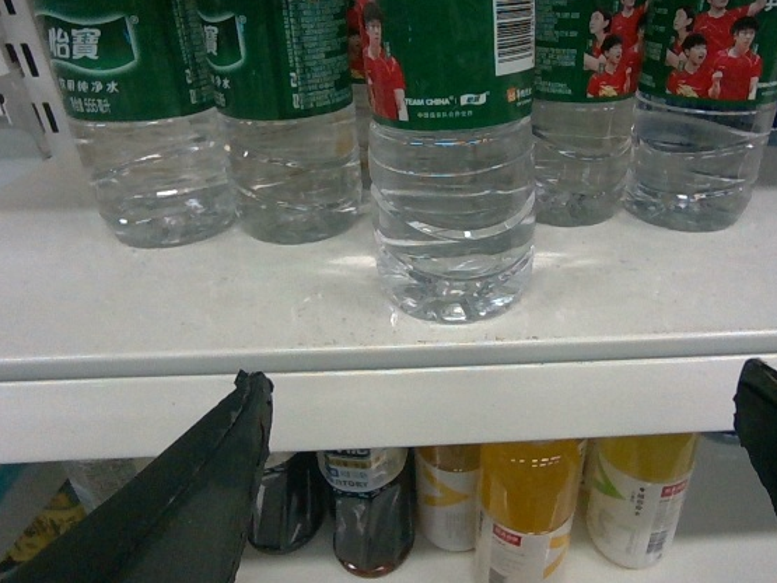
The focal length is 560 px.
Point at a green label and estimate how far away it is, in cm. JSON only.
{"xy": [444, 0], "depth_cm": 14.8}
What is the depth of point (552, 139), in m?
0.26
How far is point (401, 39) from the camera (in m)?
0.16
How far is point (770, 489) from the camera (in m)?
0.09
